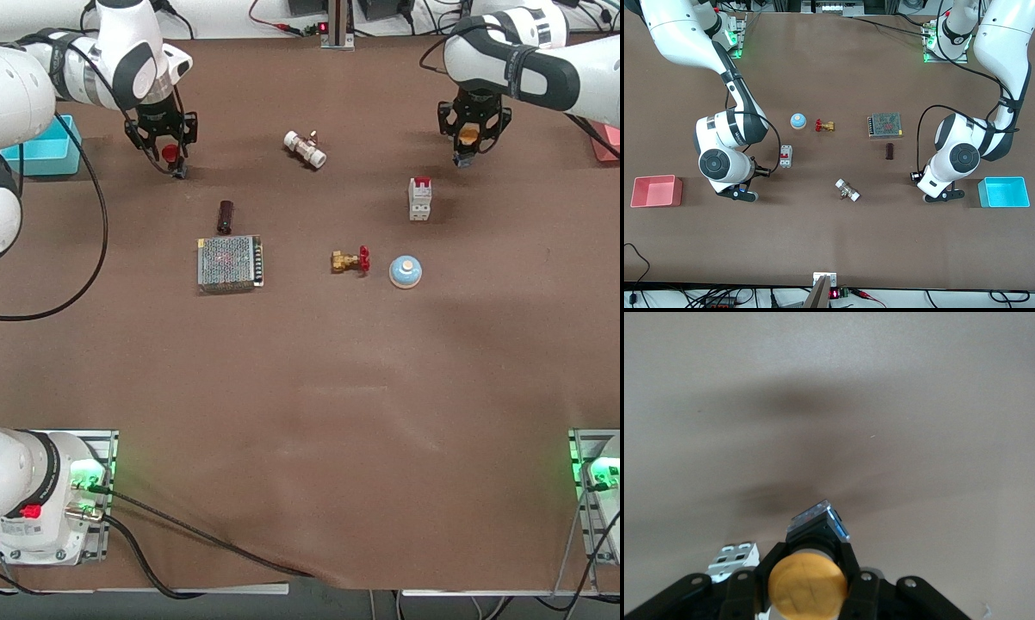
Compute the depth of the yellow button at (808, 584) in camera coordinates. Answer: 11.7 centimetres
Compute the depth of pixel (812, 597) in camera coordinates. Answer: 11.7 centimetres
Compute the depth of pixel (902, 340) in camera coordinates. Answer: 19.4 centimetres
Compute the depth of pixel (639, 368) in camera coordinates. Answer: 19.1 centimetres
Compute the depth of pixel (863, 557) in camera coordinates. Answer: 26.0 centimetres
